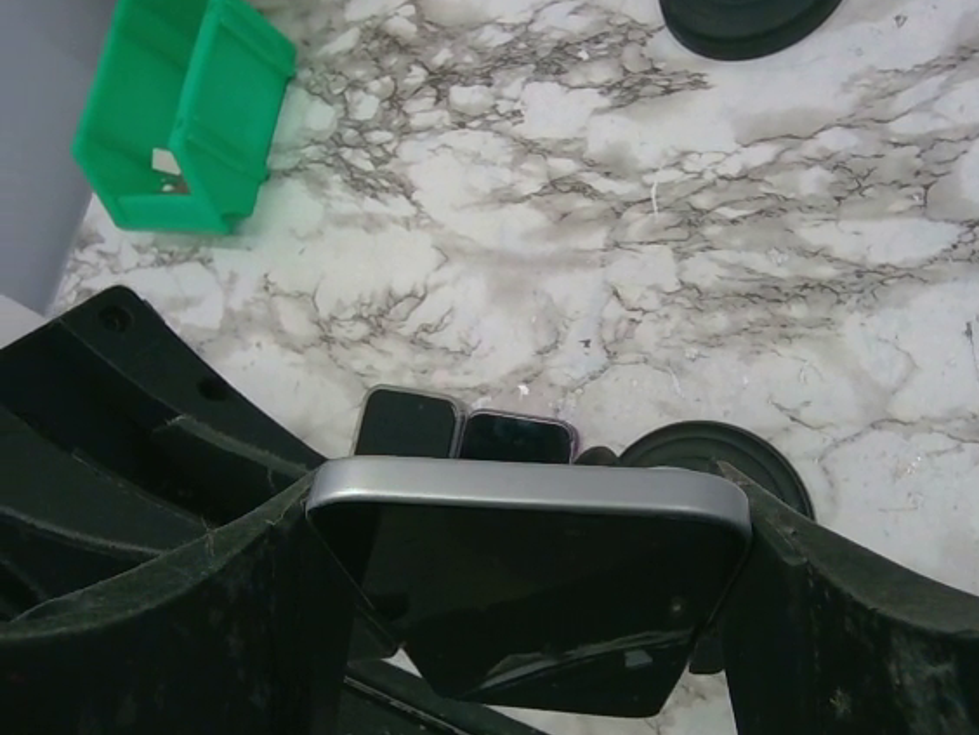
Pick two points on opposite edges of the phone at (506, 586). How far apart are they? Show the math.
True size ~ 6.3 cm
Endpoints: (362, 581), (724, 595)
Size in the image = sqrt((724 - 362)**2 + (595 - 581)**2) = 362 px
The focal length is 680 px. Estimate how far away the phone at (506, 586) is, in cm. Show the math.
Depth = focal length * true size / size in the image = 680 * 6.3 / 362 = 11.8 cm
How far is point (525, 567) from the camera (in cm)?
11.0
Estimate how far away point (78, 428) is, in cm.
17.7
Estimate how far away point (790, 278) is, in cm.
35.9
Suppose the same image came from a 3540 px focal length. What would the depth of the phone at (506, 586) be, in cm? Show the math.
Depth = focal length * true size / size in the image = 3540 * 6.3 / 362 = 61.6 cm
